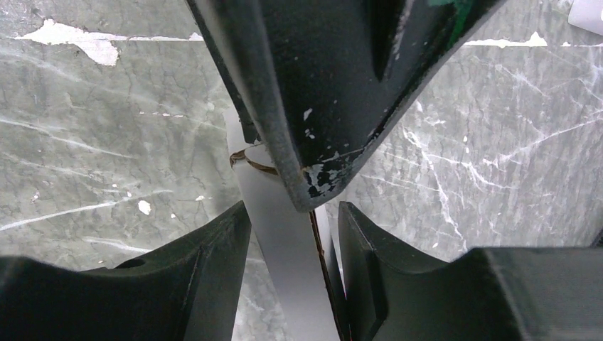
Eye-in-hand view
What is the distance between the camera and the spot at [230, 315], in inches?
4.3 in from the camera.

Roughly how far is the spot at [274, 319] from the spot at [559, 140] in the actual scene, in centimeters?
I get 29.9 cm.

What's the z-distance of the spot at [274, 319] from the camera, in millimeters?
About 224 mm from the camera.

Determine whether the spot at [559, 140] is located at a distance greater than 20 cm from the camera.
Yes

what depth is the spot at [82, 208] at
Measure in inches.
Approximately 6.1 in.

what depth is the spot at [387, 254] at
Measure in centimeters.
Depth: 8.0 cm.

